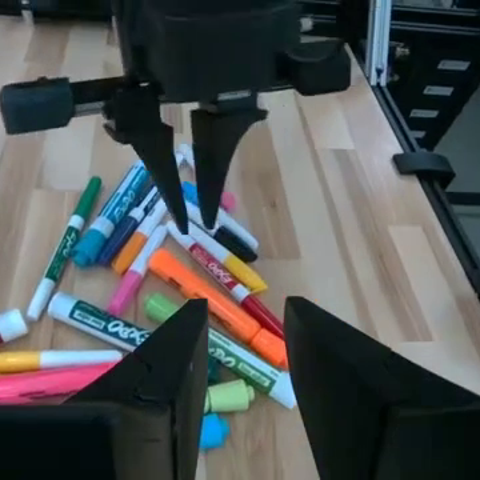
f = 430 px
### Which sits nearest the claw tips: the red marker at (254, 307) or the green marker at (58, 260)?
a: the green marker
b: the red marker
b

